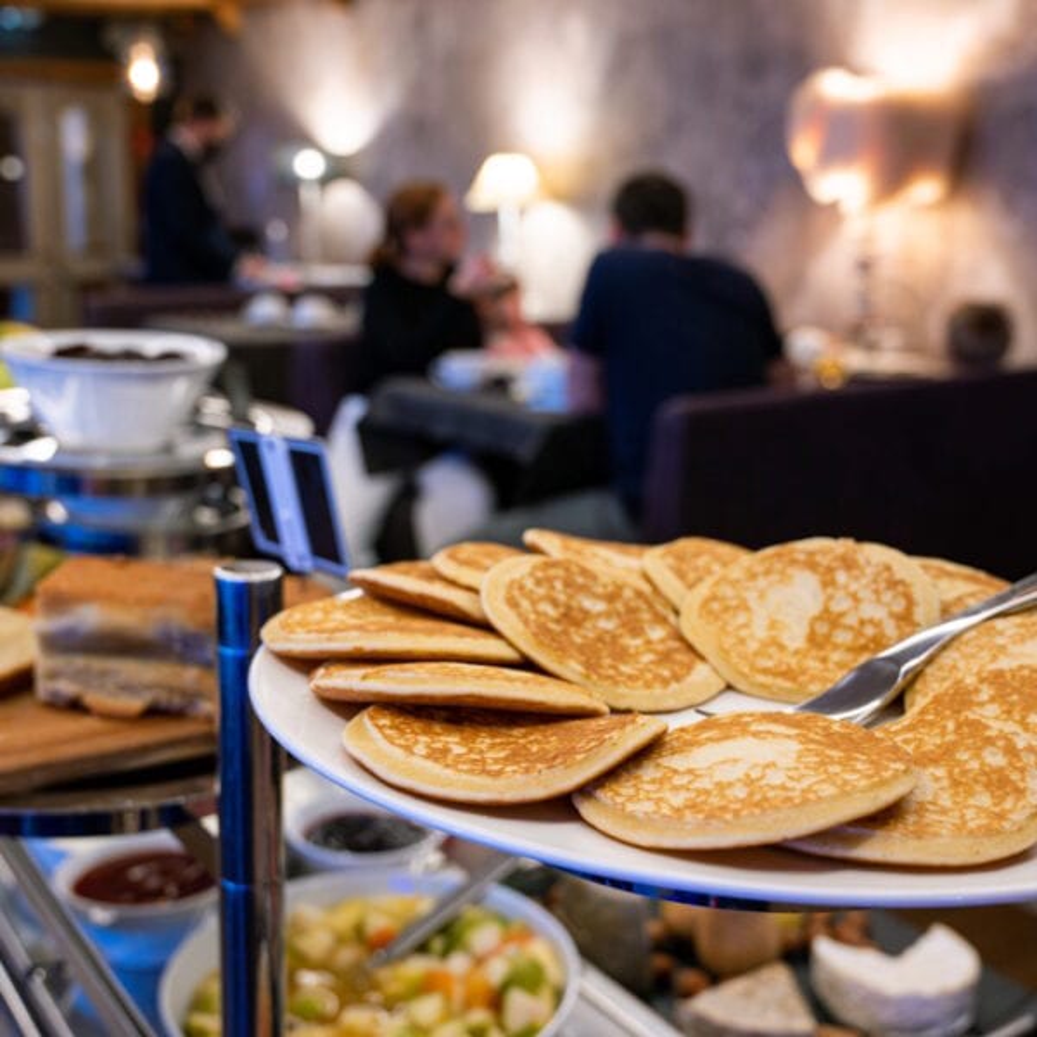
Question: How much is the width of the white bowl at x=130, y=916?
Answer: 0.10 m

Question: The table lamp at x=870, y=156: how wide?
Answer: 0.35 m

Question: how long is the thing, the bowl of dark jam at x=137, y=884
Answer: 0.12 m

